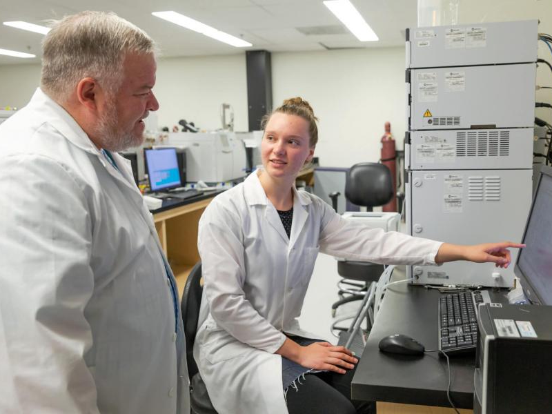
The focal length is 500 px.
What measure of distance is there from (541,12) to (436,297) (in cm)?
153

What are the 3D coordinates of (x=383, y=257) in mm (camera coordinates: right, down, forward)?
(364, 168, 1663)

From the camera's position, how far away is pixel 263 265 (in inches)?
60.0

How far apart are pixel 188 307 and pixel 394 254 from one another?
0.69 meters

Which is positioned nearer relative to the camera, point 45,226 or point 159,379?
point 45,226

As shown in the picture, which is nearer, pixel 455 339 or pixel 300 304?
pixel 455 339

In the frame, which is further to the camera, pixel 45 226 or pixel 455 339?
pixel 455 339

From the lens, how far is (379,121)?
25.3 ft

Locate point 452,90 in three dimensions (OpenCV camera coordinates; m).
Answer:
(0.61, -0.41, 1.72)

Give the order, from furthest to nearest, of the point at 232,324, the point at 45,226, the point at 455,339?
the point at 232,324
the point at 455,339
the point at 45,226

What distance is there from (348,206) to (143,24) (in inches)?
133

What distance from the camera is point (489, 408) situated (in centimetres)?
76

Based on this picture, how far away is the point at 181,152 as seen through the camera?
4.41 metres

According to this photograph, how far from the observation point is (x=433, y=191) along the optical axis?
5.83ft

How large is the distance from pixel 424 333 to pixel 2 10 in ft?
18.8

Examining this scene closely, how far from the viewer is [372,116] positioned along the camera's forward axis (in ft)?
25.4

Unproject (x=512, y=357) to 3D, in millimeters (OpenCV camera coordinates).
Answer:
(353, 224, 735)

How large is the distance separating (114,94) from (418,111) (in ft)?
3.83

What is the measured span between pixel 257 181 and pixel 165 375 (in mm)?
741

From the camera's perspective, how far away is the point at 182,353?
4.00ft

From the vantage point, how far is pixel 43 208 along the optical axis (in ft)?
2.50

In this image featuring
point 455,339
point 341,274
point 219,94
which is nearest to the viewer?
point 455,339

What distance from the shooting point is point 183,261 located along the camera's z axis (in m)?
4.25
